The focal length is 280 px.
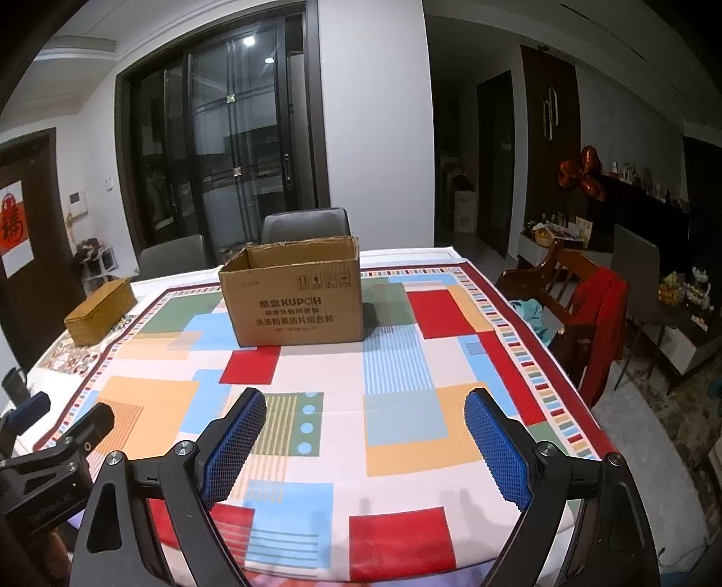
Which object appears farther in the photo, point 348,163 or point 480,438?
point 348,163

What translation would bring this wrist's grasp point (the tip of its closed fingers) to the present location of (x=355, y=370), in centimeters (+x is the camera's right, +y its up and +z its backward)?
(-1.6, -5.5, -29.7)

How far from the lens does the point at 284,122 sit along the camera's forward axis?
129.9cm

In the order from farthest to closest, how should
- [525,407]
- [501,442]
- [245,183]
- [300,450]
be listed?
[245,183], [525,407], [300,450], [501,442]

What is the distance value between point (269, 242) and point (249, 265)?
614 millimetres

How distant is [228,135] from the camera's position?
132.4 cm

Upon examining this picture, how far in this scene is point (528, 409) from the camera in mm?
322

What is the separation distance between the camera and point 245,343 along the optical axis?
0.475m

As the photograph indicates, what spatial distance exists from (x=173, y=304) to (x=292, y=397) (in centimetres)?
55.5

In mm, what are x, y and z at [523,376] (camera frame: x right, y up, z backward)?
(249, -102, -378)

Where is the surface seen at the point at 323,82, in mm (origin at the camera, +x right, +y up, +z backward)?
(-223, 1228, -1113)

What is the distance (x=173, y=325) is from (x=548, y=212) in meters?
2.886

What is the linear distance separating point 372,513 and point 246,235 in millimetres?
1807

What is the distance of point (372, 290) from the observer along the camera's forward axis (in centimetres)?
65.6

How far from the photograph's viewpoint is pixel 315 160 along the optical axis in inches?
53.40

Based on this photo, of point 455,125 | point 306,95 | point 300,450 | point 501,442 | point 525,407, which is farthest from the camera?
point 455,125

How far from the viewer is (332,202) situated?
1482 mm

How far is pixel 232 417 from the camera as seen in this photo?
85 millimetres

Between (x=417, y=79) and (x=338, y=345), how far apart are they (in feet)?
4.892

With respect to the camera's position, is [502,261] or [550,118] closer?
[550,118]

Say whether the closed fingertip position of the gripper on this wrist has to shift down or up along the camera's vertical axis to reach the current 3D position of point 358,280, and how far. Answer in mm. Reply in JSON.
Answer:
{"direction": "up", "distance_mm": 83}

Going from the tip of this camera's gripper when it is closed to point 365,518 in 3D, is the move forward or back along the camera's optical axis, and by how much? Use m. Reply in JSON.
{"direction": "forward", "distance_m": 0.097}

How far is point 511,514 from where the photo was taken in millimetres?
203

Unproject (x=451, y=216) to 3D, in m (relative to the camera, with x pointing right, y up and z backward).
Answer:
(1.160, 1.270, -3.478)

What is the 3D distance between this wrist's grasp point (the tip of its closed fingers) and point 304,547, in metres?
0.217

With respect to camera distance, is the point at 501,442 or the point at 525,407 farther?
the point at 525,407

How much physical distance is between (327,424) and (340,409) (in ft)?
0.099
